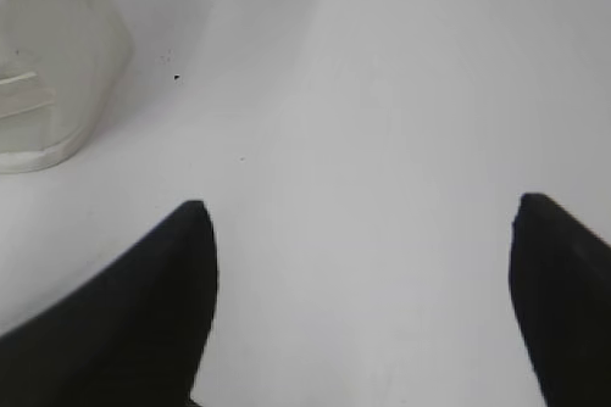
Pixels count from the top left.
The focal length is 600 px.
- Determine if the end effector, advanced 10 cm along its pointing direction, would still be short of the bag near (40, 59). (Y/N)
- Y
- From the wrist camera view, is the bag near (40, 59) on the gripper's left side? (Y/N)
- Y
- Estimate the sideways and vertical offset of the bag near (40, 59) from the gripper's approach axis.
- left: 16.4 cm and down: 2.6 cm
